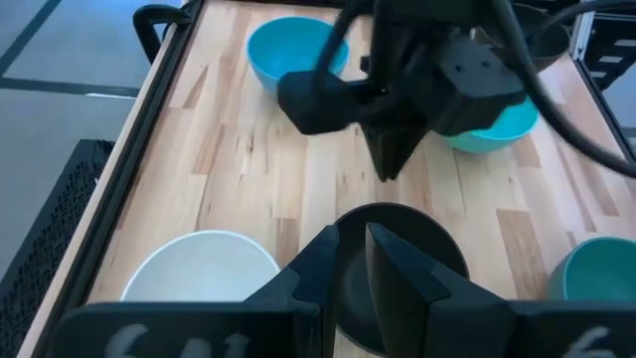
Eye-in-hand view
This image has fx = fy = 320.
Looking at the image, the black bowl seen at column 407, row 222 is positioned relative to the teal-green bowl seen at column 592, row 276 in this vertical direction: up.
The correct sideways move for the gripper to avoid the white bowl seen at column 211, row 267 is to the right.
Relative to the gripper, the teal-green bowl seen at column 592, row 276 is on the right.
Carrying the black bowl seen at column 407, row 222 to the white bowl seen at column 211, row 267 means a horizontal move to the left in the frame.
